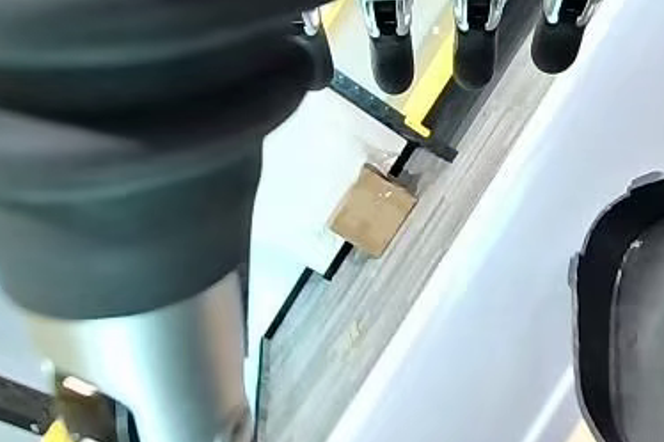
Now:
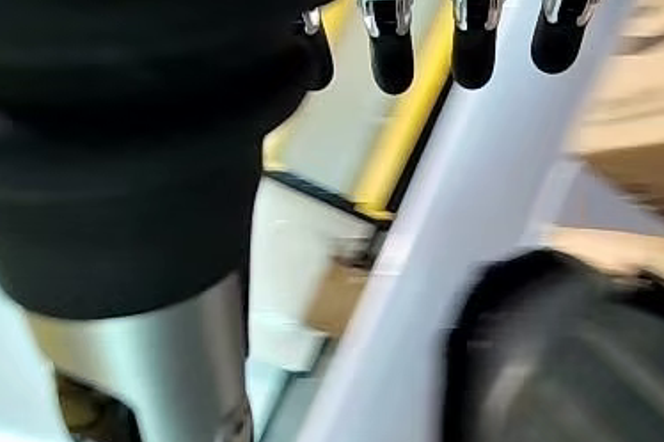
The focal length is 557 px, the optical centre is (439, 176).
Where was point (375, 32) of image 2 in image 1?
on the gripper
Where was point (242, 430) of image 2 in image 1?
on the gripper
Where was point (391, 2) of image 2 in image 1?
on the gripper
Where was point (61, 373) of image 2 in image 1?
on the gripper
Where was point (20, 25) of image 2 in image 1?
on the gripper
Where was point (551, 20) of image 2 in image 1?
on the gripper
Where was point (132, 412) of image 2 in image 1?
on the gripper
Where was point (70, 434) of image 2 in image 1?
on the gripper
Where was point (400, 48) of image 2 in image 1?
on the gripper
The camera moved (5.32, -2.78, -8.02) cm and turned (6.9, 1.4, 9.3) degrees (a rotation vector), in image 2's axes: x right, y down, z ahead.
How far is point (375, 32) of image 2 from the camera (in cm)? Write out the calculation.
In image 1: it moves with the camera, so can't triangulate
Depth ~ 16.5 cm
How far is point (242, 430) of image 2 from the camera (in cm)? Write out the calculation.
In image 1: it moves with the camera, so can't triangulate
Depth ~ 8.3 cm
